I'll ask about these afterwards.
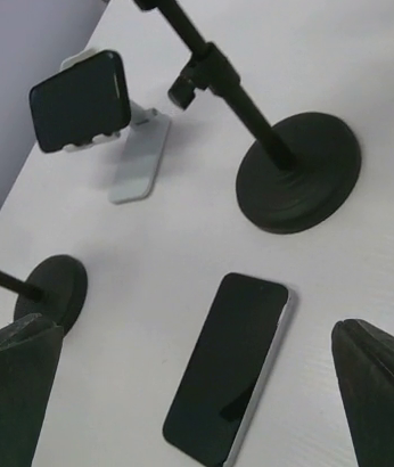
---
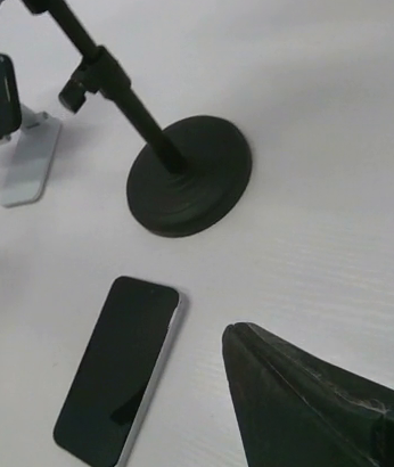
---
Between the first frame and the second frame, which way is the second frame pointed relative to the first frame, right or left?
right
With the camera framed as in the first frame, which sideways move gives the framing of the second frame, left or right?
right
